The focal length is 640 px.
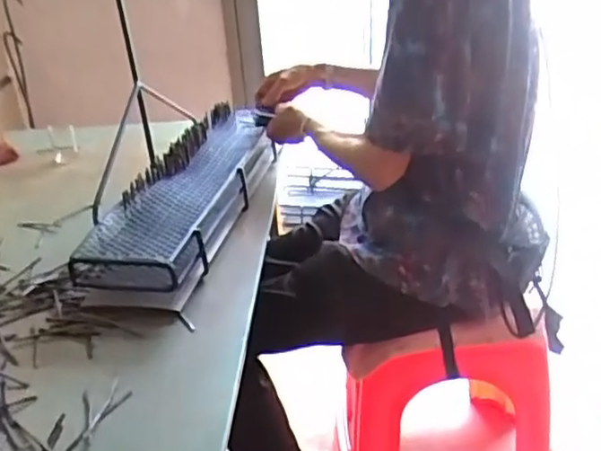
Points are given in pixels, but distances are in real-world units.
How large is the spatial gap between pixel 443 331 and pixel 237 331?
1.193 ft

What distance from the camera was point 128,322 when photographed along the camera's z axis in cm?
84.1

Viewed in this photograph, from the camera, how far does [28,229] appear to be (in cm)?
113.4

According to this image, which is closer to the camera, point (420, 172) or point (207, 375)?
point (207, 375)

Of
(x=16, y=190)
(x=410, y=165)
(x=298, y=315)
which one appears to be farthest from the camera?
(x=16, y=190)

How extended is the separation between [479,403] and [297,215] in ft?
4.01

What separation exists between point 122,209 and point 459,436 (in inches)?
36.35

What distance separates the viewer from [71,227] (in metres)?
1.11

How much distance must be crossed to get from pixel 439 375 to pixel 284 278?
0.957 ft

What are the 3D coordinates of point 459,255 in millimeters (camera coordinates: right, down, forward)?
(237, 45, 955)

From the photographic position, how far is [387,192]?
95.5 centimetres

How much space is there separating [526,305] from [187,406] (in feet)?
1.86

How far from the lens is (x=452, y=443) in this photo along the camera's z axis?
4.667 ft

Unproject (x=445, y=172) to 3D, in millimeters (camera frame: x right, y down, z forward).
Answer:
(199, -72, 880)

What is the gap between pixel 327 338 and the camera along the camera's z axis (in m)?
1.01

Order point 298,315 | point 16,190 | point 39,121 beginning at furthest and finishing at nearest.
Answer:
point 39,121 > point 16,190 > point 298,315

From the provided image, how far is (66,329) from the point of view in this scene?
2.754 ft

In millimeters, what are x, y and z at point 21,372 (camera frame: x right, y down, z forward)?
(-335, 176, 768)

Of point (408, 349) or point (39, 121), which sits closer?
point (408, 349)

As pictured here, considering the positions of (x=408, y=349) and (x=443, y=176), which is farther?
(x=408, y=349)

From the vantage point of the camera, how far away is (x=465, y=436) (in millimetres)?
1435

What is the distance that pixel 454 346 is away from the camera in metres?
1.01

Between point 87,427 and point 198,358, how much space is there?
0.15 meters
